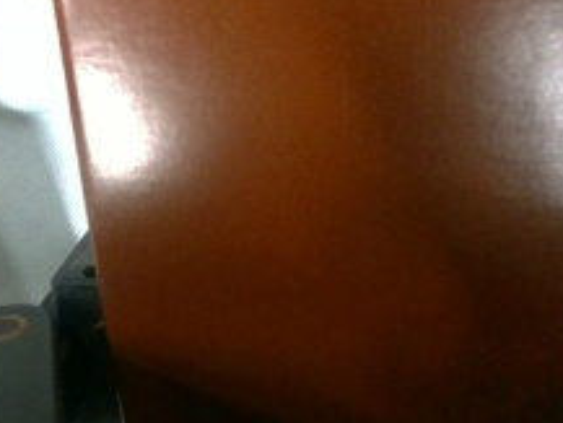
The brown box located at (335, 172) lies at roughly 60 millimeters from the camera.
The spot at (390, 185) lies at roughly 60 millimeters from the camera.
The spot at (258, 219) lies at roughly 62 millimeters from the camera.
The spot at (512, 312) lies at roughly 65 millimeters from the camera.
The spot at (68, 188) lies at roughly 123 millimeters from the camera.
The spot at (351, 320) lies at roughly 65 millimeters from the camera.
